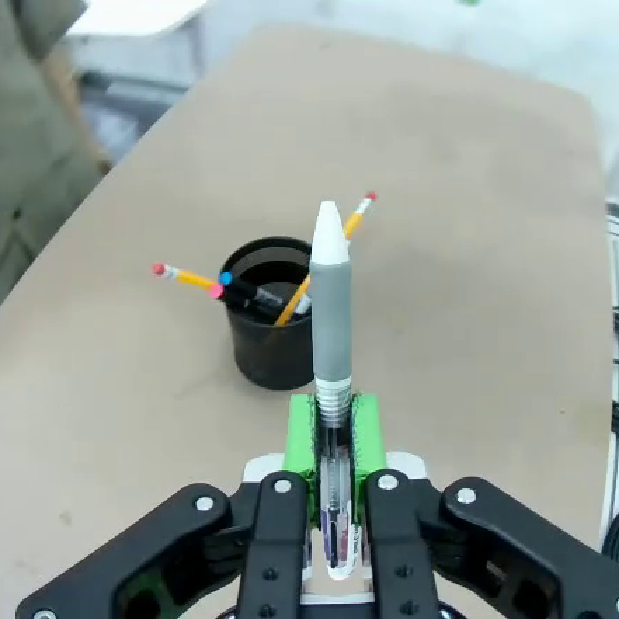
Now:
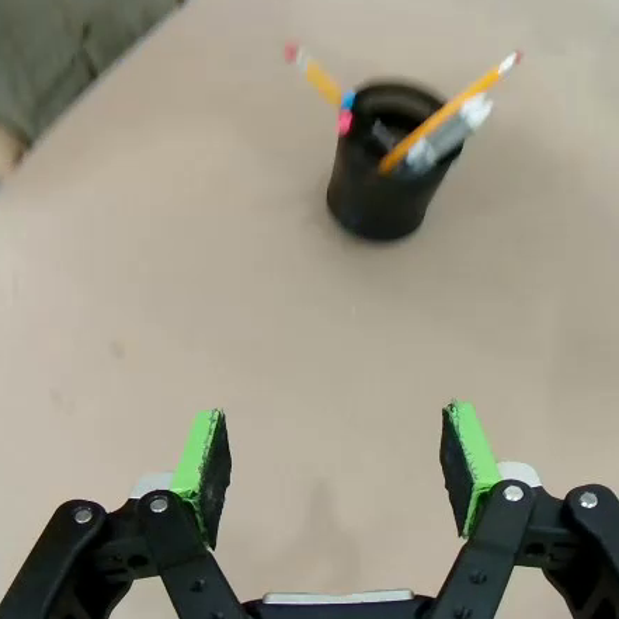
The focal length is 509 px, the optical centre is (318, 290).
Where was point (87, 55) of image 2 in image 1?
[21, 236]
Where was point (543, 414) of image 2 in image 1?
hidden
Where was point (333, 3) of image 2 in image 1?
[231, 160]
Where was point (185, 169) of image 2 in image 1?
[109, 341]
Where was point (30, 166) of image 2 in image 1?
out of view
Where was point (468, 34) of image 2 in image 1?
[361, 164]
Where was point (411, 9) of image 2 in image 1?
[305, 150]
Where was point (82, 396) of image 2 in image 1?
[38, 557]
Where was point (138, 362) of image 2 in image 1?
[84, 524]
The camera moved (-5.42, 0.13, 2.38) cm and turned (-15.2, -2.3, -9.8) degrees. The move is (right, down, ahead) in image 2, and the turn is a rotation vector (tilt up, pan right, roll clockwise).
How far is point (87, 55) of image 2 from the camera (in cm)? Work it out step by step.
Match in image 1: (21, 236)
Lens distortion: too large to triangulate
Depth by eye: about 56.7 cm
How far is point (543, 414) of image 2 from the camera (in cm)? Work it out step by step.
Match in image 1: hidden, so can't triangulate
Depth by eye: about 34.7 cm
